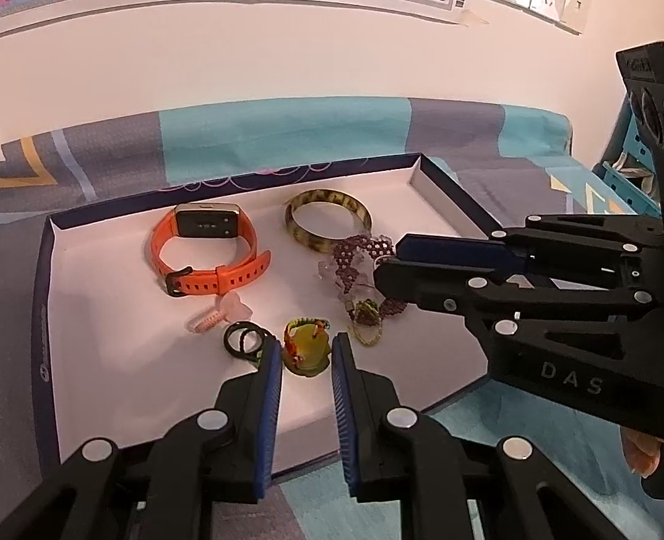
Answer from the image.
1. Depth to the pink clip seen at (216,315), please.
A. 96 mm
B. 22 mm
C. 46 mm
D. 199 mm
D
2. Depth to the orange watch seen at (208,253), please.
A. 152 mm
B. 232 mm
B
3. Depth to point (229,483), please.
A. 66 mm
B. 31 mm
A
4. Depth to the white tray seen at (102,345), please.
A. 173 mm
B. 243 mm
A
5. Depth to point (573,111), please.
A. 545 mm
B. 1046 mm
A
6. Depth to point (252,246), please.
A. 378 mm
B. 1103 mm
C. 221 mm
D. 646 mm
C
